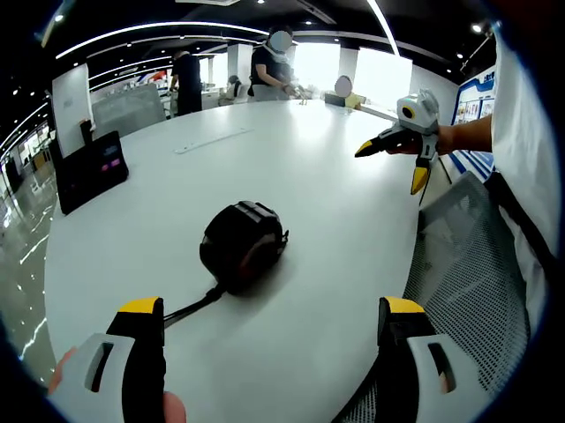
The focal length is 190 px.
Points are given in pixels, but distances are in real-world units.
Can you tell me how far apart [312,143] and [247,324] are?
1.830ft

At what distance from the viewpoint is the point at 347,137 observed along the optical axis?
2.277ft

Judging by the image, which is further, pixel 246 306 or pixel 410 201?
pixel 410 201

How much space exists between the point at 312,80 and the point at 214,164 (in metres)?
5.76

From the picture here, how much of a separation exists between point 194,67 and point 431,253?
2.88 metres

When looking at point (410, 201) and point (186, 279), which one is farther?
point (410, 201)

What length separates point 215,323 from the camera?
0.537 ft

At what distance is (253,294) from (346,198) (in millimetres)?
251

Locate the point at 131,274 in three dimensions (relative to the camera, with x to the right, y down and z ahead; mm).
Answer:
(-200, 83, 188)

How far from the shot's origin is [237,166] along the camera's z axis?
1.364ft

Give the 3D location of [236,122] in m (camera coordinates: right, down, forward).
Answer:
(-0.186, -0.411, 0.746)

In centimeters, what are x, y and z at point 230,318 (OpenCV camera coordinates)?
(-5.0, 11.1, 17.1)

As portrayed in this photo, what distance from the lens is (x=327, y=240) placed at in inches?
10.36

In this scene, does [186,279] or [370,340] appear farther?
[186,279]

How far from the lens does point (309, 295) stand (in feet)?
0.65

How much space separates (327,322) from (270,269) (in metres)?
0.09

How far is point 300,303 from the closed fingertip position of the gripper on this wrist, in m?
0.09

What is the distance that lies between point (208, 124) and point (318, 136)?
47.1cm

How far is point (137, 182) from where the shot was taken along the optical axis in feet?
1.15

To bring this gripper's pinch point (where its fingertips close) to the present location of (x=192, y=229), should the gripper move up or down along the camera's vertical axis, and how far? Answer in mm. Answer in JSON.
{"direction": "up", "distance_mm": 35}

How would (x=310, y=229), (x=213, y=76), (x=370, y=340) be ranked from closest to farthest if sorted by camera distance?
(x=370, y=340)
(x=310, y=229)
(x=213, y=76)

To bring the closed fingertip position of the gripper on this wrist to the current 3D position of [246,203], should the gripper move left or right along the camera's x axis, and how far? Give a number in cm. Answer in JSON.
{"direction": "left", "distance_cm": 3.3}

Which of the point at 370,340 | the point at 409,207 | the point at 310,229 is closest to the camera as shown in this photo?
the point at 370,340

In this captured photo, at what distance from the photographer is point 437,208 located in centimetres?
28.4

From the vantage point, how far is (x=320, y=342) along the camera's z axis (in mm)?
156

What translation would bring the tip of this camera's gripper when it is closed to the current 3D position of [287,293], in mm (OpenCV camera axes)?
(7, 33, 83)

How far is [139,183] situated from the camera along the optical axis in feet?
1.15
